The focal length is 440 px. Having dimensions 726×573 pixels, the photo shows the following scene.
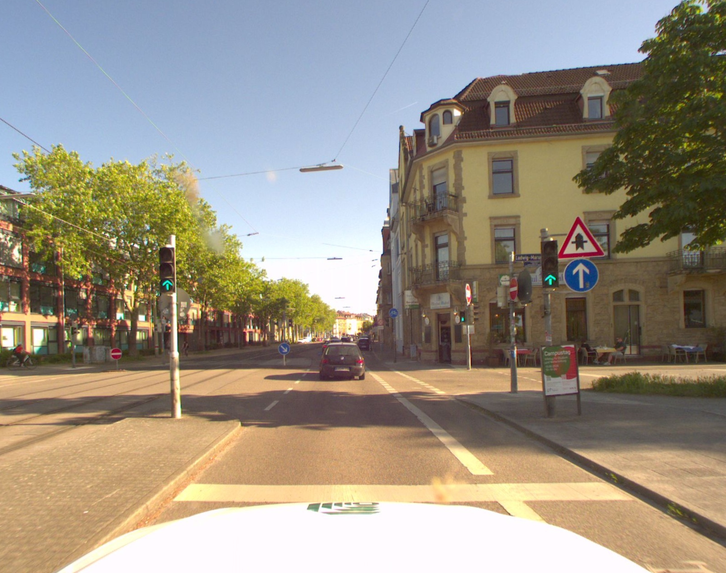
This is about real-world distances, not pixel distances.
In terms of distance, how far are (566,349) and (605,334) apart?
2.66 meters

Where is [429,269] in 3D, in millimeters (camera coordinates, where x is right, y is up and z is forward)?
(3564, 841, 24830)

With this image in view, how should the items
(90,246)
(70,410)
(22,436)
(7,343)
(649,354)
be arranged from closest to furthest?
1. (22,436)
2. (70,410)
3. (649,354)
4. (7,343)
5. (90,246)

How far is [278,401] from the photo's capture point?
10408mm

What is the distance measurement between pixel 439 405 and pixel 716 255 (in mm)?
20286

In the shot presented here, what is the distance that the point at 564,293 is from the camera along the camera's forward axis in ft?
75.2

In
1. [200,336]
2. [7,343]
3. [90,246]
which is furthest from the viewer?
[200,336]

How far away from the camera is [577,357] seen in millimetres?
21702

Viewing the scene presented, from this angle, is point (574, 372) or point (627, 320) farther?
point (627, 320)

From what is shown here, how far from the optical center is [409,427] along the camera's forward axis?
7.40 metres

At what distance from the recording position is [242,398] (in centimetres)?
1101

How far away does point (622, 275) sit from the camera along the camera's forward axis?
2285cm

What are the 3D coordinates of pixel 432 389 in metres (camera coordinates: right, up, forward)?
(2.06, -3.10, 13.15)

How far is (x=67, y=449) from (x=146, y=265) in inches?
1367

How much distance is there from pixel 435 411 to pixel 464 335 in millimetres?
14451

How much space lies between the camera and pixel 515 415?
8101mm

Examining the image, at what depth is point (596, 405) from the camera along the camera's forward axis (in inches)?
358

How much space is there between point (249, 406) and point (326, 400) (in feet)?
6.72

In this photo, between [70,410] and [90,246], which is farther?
[90,246]

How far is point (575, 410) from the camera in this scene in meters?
8.15

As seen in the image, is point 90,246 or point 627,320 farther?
point 90,246

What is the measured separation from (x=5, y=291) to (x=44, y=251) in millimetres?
5599

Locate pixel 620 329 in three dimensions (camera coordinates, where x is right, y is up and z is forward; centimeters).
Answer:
(1284, -223, 2284)
